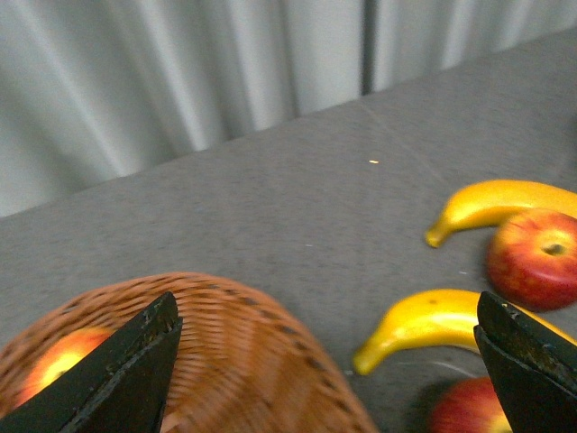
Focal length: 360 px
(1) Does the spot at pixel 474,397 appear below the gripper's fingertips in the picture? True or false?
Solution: True.
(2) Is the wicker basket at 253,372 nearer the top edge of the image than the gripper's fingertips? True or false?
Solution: False.
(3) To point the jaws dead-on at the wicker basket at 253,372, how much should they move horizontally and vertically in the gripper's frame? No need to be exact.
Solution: 32 mm to the left, 140 mm down.
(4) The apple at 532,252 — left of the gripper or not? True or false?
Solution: False.
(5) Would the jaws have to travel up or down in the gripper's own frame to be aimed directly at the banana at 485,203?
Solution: Down.
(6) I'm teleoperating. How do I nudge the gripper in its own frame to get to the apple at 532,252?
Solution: 158 mm to the right, 71 mm down, 123 mm forward.
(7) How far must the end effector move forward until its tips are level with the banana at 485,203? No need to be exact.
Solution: About 200 mm.
